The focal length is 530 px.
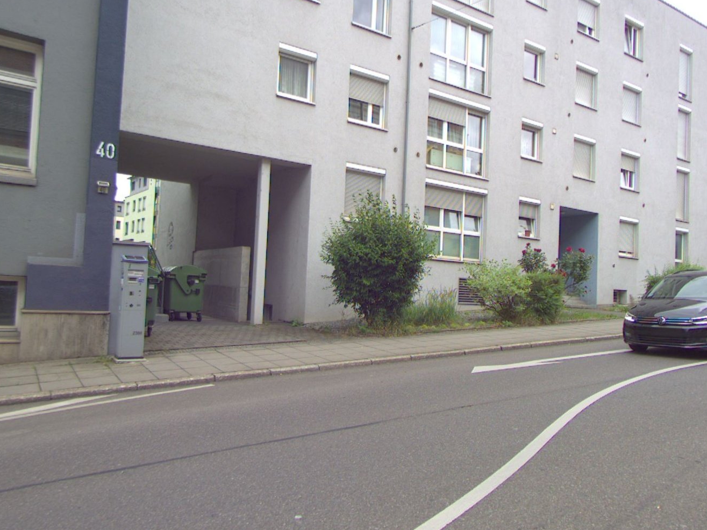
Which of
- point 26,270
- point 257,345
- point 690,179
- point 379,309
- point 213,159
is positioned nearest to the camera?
point 26,270

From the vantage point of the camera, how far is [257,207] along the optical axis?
13.7 meters

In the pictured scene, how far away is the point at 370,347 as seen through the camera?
406 inches

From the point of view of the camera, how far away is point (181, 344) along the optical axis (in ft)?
31.9

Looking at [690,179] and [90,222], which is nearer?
[90,222]

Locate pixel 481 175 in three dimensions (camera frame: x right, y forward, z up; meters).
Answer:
(4.32, 18.32, 2.92)

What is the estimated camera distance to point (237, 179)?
17.4m

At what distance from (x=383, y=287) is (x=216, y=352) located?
485 cm

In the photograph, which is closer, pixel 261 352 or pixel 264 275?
pixel 261 352

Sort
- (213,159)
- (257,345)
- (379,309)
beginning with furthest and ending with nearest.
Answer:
1. (213,159)
2. (379,309)
3. (257,345)

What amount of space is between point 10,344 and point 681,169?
2805 cm

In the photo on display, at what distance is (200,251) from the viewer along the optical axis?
1710 centimetres

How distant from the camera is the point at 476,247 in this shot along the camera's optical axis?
18360 millimetres

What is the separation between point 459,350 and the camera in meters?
10.8

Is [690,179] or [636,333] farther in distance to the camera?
[690,179]

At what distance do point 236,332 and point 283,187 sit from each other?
5564 millimetres

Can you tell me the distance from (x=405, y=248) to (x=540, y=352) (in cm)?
364

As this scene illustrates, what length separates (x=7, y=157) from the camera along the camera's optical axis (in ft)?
28.6

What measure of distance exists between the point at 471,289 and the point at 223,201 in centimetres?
913

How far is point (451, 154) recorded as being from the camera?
1796 centimetres

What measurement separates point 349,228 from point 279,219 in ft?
11.3

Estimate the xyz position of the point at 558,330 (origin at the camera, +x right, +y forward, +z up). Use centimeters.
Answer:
(499, 1341, -155)

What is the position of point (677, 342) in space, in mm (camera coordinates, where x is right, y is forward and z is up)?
(6872, 11894, -1593)
